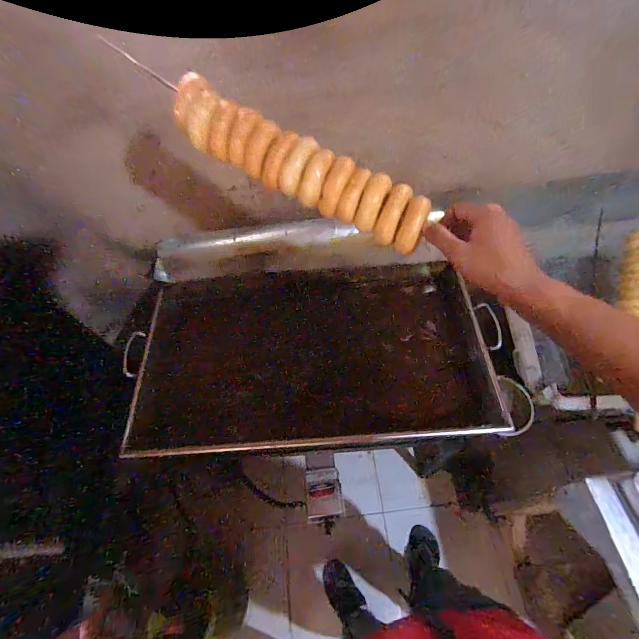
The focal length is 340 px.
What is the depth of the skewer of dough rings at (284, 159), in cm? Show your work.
Edges: (99, 37), (430, 213)
True span ≈ 46.0 cm
Apparent span = √((430 − 99)² + (213 − 37)²) = 375 px
Distance = focal length × true span ÷ apparent span = 340 × 46.0 ÷ 375 = 41.7 cm
